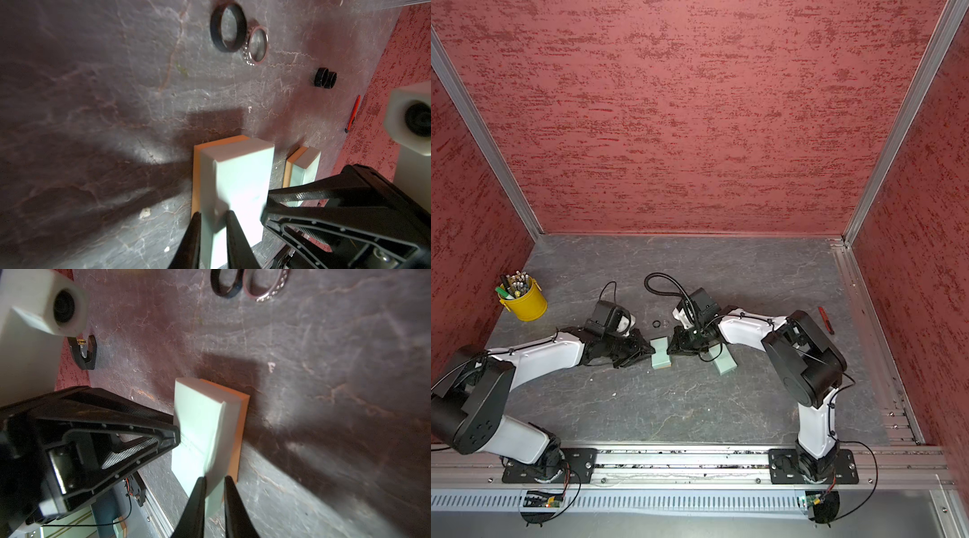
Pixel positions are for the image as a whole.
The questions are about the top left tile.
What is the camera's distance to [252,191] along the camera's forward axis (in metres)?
0.10

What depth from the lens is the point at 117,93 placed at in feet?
0.21

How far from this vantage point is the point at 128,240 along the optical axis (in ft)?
0.30

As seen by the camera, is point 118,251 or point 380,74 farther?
point 380,74

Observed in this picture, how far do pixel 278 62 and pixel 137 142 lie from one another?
0.420ft

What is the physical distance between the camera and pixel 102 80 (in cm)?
6.1

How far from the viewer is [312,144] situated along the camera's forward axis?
0.28m

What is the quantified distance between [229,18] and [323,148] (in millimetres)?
369

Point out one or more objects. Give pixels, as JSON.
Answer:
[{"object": "black ring", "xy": [228, 26]}, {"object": "paler stone-set ring", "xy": [256, 44]}]

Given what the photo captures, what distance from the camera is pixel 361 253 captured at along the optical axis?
0.328 ft

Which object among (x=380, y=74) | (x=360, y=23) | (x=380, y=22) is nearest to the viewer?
(x=360, y=23)

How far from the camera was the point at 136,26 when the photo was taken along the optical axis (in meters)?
0.06

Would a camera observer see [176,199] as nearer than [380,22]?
Yes

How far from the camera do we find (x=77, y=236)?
0.07m

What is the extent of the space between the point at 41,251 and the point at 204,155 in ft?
0.27

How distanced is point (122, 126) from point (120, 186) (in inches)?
1.19

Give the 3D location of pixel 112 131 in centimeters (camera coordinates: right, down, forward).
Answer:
(-4.6, -0.1, 6.9)

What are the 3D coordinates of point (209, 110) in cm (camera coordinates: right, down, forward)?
(-0.3, -1.4, 10.1)
